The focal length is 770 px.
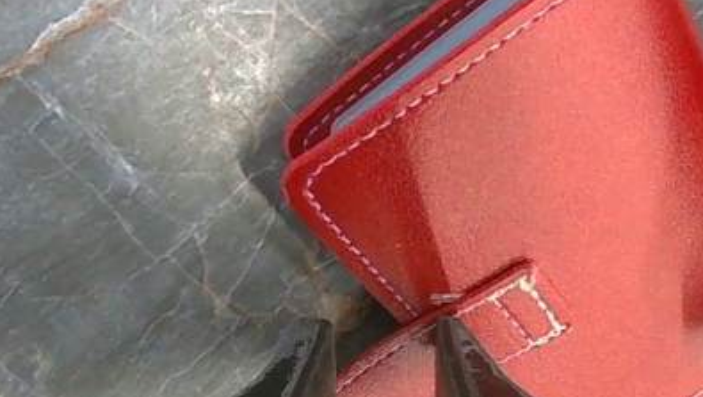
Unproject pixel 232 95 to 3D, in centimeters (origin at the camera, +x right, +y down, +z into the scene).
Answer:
(-2.0, -1.7, 13.1)

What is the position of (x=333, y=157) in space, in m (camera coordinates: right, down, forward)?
(-0.003, -0.006, 0.126)

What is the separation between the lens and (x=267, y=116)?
0.443 ft

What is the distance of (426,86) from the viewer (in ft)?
0.403

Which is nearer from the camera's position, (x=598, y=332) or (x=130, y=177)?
(x=130, y=177)

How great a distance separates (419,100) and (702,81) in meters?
0.053

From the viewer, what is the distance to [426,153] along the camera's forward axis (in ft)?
0.419

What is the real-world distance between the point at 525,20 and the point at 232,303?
0.233 ft

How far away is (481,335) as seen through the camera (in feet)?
0.479

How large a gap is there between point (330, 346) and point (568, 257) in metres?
0.048

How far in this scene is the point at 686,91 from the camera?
5.30 inches

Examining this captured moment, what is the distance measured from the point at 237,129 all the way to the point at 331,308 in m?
0.041

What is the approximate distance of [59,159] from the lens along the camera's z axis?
12.2 centimetres

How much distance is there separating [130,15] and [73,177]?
2.7 cm

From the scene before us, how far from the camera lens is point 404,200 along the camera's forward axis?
0.431 ft

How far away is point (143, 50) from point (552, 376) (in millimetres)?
100

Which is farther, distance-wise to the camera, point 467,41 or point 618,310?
point 618,310

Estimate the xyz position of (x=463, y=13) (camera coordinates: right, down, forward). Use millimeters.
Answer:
(19, -32, 133)

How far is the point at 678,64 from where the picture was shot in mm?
132

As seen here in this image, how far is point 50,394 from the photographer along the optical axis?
0.131m
